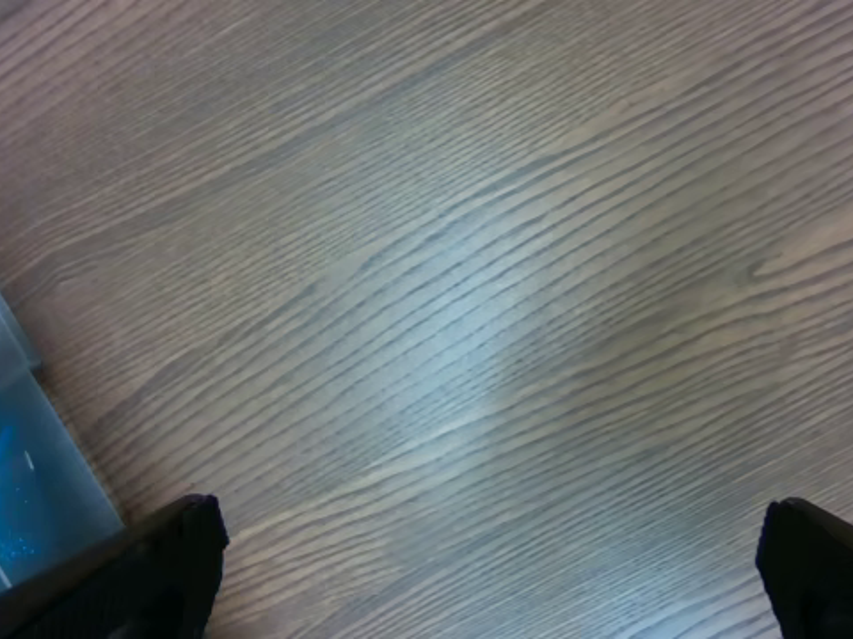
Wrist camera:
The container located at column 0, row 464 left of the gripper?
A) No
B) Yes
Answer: B
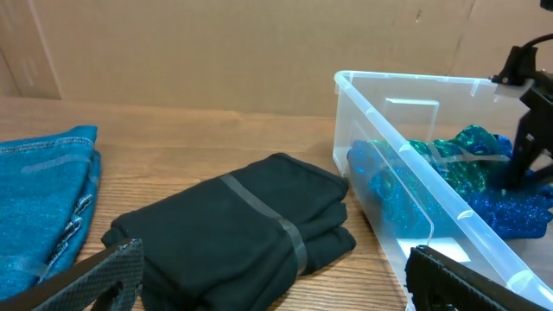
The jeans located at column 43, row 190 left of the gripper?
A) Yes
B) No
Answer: A
